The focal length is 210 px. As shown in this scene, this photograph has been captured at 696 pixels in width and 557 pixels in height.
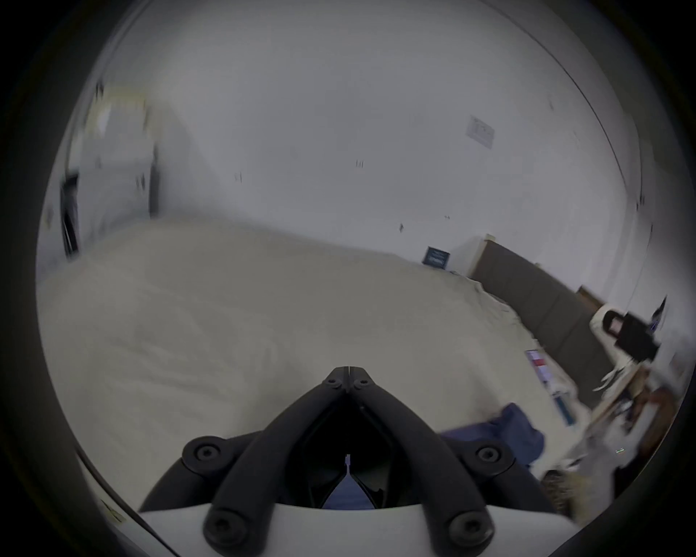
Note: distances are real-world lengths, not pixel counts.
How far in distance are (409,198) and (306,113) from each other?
73.8 cm

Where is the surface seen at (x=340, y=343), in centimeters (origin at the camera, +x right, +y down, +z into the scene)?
(-1.9, 14.1, 43.5)

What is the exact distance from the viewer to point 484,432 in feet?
0.96

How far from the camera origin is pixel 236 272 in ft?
1.81

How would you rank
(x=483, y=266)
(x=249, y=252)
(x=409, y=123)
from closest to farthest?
(x=249, y=252), (x=409, y=123), (x=483, y=266)

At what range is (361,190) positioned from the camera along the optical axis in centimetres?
104.1

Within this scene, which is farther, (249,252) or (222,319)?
(249,252)

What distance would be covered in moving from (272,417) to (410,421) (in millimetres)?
280

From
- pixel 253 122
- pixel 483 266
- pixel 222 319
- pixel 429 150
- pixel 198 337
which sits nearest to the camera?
pixel 198 337

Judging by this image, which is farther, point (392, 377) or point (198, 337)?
point (392, 377)

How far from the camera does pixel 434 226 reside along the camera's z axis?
3.820 ft

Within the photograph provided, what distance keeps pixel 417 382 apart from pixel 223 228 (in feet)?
3.24

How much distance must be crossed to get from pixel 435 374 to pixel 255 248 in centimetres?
73.9

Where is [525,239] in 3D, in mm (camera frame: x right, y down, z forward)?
(1430, -325, 1242)

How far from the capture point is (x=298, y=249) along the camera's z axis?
850mm

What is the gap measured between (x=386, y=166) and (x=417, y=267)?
0.58 metres

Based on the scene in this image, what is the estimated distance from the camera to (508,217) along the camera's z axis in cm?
115.6

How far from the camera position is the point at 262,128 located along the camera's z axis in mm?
835

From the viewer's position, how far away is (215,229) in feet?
2.65

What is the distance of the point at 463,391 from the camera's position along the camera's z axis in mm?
389

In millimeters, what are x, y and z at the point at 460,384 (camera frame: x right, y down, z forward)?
(269, 255, 406)

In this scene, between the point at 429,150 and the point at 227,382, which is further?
the point at 429,150

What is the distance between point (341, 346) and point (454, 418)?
0.29m
